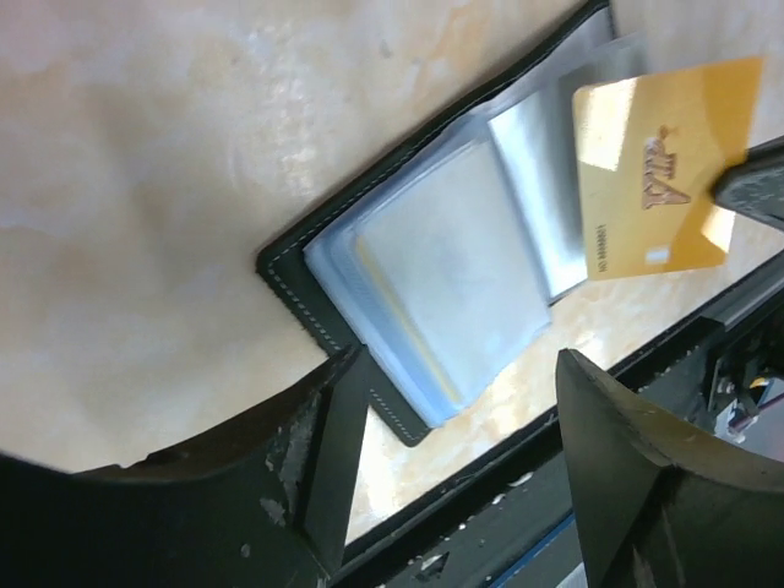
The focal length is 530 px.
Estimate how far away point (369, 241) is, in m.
0.156
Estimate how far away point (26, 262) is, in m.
0.114
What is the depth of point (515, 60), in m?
0.180
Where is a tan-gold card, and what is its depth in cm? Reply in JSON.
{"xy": [662, 123], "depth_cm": 16.4}
